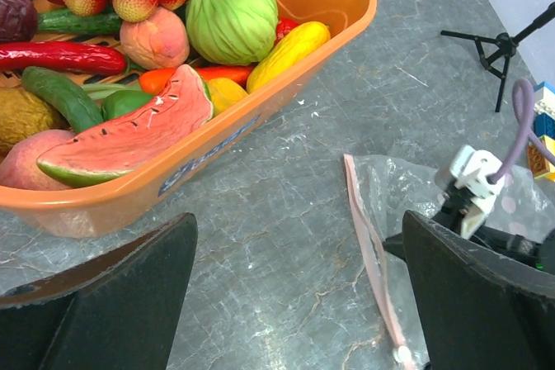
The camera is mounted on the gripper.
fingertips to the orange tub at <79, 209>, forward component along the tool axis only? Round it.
2 centimeters
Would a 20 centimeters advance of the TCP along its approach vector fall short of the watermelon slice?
No
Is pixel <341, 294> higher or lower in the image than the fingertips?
Lower
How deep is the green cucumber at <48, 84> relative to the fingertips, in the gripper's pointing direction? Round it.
16 centimeters
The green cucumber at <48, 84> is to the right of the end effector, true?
No
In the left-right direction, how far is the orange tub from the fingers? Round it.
Left by 11 centimeters
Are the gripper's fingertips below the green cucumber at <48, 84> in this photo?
Yes
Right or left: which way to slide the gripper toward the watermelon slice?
Left
